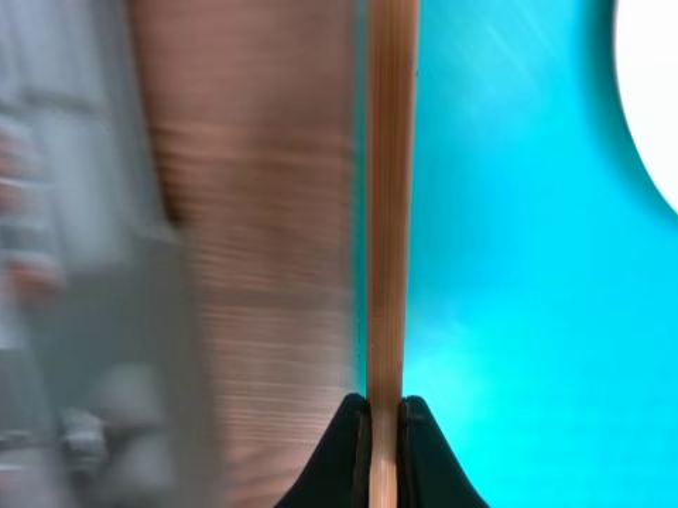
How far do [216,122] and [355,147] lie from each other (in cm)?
5.7

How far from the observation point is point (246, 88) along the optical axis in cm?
18.8

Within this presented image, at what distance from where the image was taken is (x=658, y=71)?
162 mm

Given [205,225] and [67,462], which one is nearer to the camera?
[205,225]

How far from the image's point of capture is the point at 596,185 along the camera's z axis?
185 millimetres

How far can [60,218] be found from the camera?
0.665 feet

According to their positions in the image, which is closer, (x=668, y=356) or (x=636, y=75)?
(x=636, y=75)

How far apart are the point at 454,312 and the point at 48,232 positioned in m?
0.179

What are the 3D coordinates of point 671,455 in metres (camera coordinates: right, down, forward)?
(0.180, 0.109, 0.229)

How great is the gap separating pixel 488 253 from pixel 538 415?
95 millimetres

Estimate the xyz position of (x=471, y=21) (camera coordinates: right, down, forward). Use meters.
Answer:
(0.050, -0.088, 0.170)

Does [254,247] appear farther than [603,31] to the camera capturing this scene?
Yes

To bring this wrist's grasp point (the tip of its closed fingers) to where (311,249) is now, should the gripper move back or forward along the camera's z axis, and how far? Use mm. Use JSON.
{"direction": "forward", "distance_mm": 114}

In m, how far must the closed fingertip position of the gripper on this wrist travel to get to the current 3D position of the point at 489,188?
0.126

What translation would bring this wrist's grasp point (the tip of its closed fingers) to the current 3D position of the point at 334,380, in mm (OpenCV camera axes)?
(-11, 29, 136)

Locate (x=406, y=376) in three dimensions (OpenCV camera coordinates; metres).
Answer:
(0.033, 0.060, 0.223)

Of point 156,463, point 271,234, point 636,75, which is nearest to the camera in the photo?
point 636,75

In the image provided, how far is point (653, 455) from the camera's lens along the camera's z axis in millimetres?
230

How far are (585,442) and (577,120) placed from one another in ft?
0.546

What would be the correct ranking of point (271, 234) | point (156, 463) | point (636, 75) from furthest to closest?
point (156, 463), point (271, 234), point (636, 75)

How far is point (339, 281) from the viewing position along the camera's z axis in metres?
0.213

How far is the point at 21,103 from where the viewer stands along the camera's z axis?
0.619ft

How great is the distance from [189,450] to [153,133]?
0.521 feet

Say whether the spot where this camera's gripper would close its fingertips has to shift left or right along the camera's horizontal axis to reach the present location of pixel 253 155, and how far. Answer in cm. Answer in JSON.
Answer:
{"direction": "left", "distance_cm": 4.4}

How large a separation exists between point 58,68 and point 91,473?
196 mm

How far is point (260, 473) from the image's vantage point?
9.98 inches

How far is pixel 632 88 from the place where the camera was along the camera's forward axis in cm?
16.3
